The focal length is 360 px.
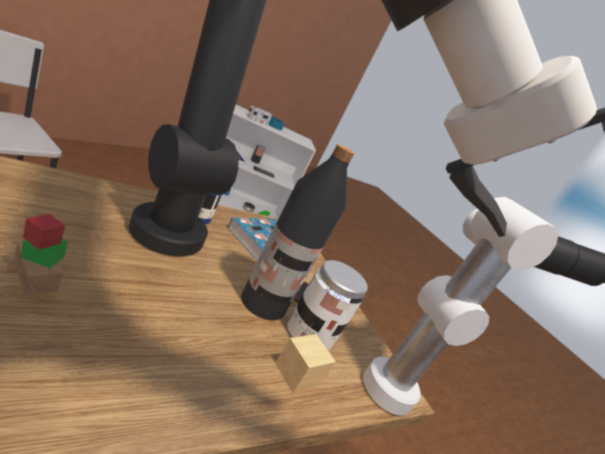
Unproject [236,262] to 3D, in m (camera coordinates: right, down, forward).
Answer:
(-0.134, 0.071, 0.733)

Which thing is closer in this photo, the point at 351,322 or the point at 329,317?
the point at 329,317

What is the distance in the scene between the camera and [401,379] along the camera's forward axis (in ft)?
1.84

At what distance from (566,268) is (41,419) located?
75.5 cm

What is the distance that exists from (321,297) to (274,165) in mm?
2162

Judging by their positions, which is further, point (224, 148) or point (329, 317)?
point (224, 148)

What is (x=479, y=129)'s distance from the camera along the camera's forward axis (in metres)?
0.25

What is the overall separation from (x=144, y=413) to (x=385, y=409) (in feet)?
1.16

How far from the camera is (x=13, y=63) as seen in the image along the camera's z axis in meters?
1.75

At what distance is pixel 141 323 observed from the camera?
497 millimetres

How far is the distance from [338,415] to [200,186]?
0.42 meters

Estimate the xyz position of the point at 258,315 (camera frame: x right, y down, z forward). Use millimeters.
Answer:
(-75, 150, 618)

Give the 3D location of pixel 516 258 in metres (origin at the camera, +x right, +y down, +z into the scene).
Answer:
(0.268, 0.039, 0.455)

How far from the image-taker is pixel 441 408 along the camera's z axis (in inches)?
85.16

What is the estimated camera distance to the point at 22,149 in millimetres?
1636

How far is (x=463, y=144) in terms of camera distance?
26.1 cm

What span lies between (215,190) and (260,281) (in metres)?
0.18

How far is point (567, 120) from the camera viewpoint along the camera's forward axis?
221 mm

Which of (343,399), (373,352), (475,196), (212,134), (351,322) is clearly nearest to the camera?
(475,196)

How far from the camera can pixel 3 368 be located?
370mm

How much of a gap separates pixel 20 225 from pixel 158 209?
0.20 meters

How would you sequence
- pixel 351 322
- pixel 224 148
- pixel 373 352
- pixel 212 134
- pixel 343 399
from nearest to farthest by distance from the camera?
pixel 343 399 < pixel 212 134 < pixel 224 148 < pixel 373 352 < pixel 351 322
